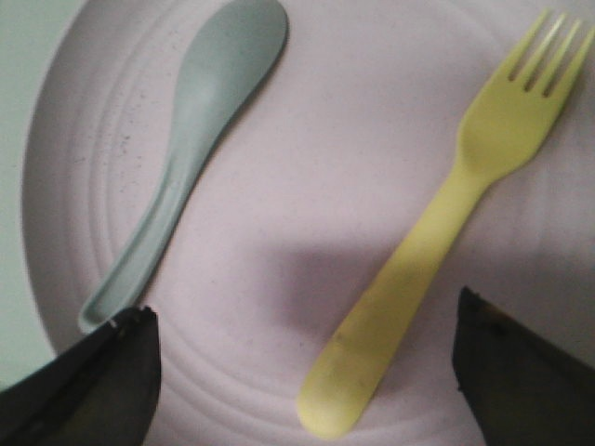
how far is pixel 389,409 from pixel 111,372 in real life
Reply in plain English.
10.9 centimetres

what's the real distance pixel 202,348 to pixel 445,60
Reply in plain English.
Just about 14.4 centimetres.

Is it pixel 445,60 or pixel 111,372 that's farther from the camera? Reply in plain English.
Pixel 445,60 is further.

